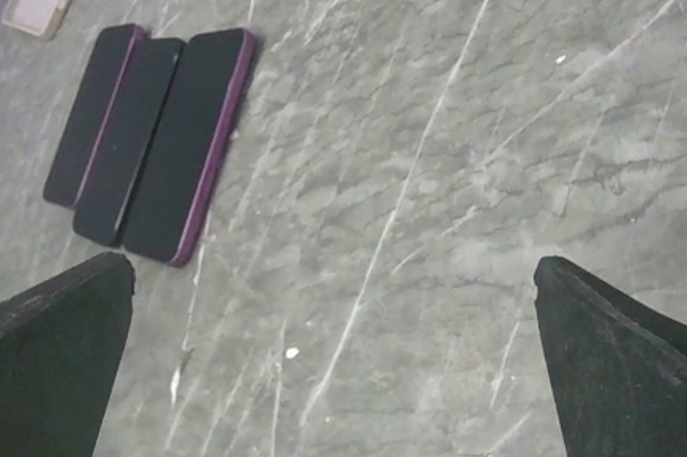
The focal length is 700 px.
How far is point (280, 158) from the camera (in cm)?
36.7
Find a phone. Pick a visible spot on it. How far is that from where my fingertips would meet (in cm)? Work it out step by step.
Where the fingertips would meet: pixel (329, 271), depth: about 14.9 cm
Phone: pixel (166, 211), depth: about 41.0 cm
Forward = object depth - fingertip depth = 41.0 - 14.9 = 26.1 cm
Right of the fingertips: about -10.6 cm
Down from the fingertips: about -0.2 cm
Total distance = sqrt(forward^2 + right^2 + down^2) = sqrt(26.1^2 + (-10.6)^2 + (-0.2)^2) = 28.2 cm
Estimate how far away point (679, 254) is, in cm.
21.6
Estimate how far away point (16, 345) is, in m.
0.10
